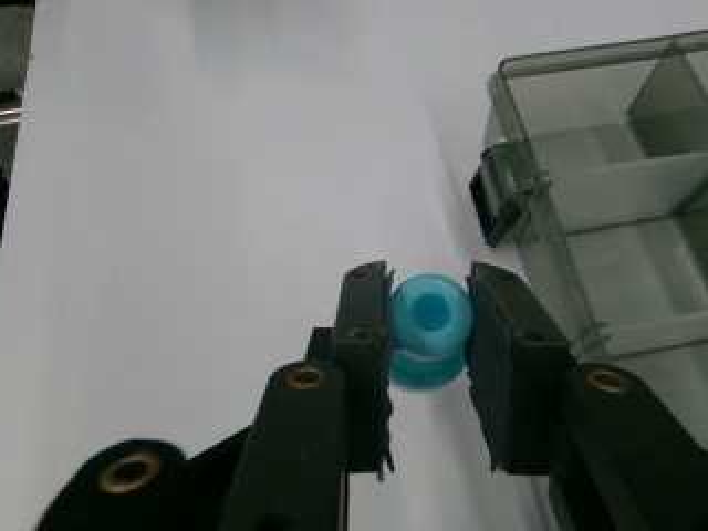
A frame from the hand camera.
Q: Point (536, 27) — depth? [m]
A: About 0.224 metres.
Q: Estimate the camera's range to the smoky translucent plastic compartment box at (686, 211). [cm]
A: About 16.9 centimetres.
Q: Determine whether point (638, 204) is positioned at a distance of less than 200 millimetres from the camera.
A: Yes.
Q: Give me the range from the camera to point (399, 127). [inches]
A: About 8.1 inches.
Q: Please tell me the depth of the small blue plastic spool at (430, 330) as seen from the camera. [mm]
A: About 94 millimetres.
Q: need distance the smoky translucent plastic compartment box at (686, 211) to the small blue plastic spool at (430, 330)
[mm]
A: About 134 millimetres.
